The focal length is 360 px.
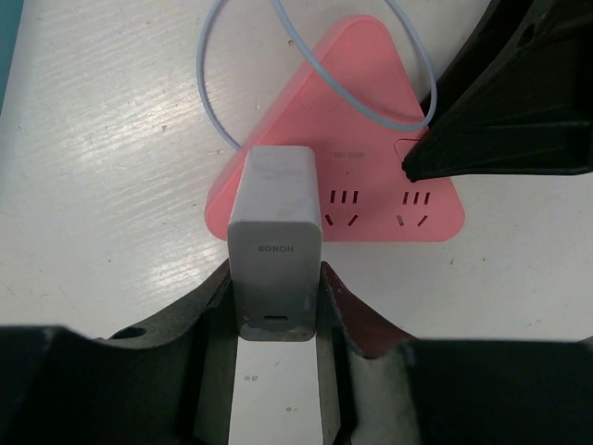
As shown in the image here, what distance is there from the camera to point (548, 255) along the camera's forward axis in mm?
264

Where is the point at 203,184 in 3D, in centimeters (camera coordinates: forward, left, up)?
(22.3, 5.6, 2.5)

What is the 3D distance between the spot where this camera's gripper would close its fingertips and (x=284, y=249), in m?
0.04

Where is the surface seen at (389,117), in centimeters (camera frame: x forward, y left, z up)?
(18.1, -4.7, 5.4)

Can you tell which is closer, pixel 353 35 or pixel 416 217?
pixel 353 35

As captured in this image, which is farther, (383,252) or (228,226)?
(383,252)

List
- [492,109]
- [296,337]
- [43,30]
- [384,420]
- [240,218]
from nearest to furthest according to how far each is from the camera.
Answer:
[384,420], [240,218], [296,337], [492,109], [43,30]

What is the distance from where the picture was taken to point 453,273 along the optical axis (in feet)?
0.85

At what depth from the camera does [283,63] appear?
0.21m

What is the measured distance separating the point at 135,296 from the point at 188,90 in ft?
0.44

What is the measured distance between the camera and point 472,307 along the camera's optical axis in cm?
26.8

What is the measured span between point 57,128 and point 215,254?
0.12m

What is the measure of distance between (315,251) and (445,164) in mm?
105

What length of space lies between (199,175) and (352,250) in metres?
0.11

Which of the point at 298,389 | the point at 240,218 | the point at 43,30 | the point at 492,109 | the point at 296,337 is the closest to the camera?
the point at 240,218

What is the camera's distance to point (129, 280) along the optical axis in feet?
0.77

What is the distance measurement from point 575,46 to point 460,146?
55 mm

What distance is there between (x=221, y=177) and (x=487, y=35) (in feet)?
0.51

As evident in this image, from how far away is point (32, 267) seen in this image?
22.5 centimetres

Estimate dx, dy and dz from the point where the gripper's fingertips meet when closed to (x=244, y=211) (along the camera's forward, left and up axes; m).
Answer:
(-0.035, 0.010, 0.022)

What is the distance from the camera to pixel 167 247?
0.23 metres

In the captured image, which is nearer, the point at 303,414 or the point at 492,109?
the point at 492,109

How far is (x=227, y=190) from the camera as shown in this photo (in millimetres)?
190

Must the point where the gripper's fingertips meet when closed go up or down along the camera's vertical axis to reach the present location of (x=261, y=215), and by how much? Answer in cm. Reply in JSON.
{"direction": "up", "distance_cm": 2.1}

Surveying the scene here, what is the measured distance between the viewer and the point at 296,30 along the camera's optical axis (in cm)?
20.6

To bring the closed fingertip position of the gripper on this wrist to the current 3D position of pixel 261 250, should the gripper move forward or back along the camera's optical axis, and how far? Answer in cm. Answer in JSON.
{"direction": "back", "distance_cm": 3.5}

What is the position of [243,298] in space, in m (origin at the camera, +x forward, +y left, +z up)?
(0.123, 0.018, -0.025)
